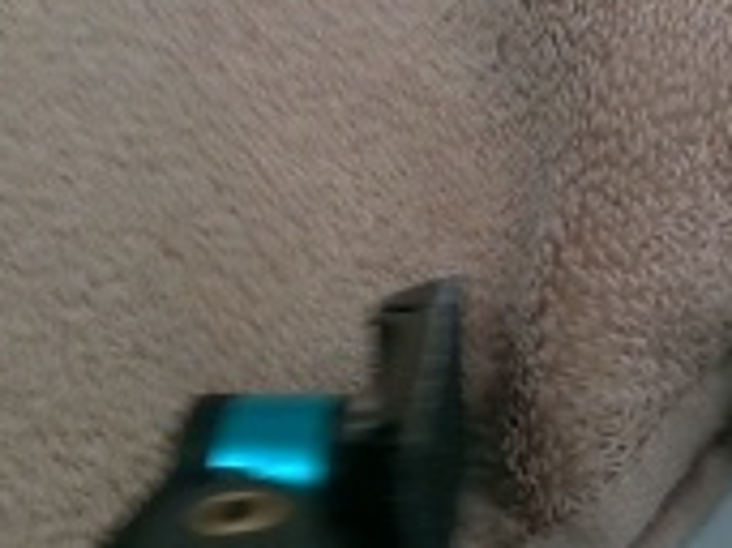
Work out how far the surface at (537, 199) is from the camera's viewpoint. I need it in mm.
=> 105 millimetres or so.
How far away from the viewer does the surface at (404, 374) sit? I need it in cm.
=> It's about 8.1 centimetres away.
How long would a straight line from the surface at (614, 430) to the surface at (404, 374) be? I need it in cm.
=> About 2.2 centimetres.
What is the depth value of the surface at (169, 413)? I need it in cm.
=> Depth: 10.5 centimetres.
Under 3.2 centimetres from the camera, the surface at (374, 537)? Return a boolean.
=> false
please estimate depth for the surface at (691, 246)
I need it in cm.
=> Around 9.4 centimetres.
